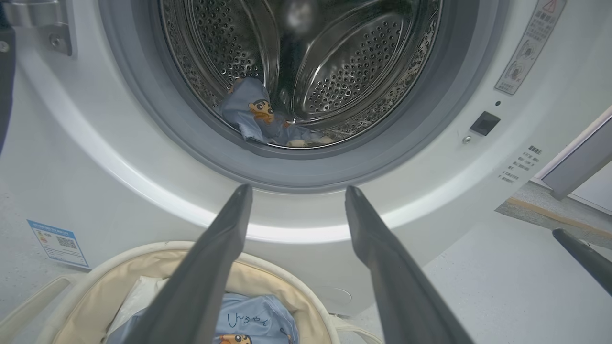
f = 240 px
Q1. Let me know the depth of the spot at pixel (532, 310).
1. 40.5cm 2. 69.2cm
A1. 2.

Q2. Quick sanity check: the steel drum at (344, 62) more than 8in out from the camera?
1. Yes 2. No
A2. 1.

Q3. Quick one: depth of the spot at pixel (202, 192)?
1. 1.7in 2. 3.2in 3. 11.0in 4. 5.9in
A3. 3.

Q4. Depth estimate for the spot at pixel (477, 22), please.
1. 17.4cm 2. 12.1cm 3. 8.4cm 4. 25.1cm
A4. 1.

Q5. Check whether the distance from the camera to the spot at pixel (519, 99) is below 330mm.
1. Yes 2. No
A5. 1.

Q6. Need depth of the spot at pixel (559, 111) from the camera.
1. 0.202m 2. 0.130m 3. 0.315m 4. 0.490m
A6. 1.

